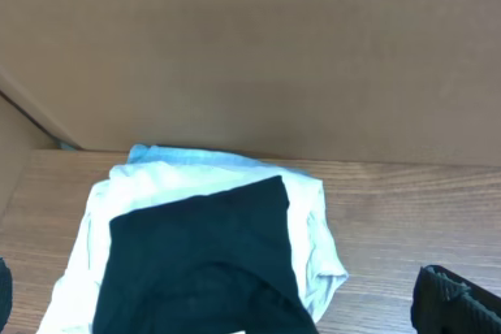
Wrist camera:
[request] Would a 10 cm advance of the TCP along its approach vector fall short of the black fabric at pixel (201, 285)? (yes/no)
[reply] Yes.
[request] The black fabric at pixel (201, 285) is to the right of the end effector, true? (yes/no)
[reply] No.
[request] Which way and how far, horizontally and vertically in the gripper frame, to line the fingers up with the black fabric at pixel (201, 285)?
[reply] Left: 1.2 cm, down: 21.6 cm.
